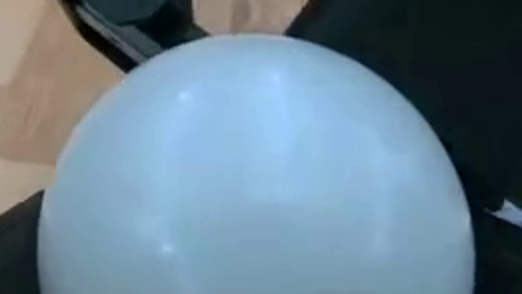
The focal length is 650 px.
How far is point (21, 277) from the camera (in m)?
0.08
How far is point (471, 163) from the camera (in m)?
0.11
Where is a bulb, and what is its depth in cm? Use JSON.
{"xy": [257, 235], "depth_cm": 7.1}
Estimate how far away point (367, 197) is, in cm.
7.4
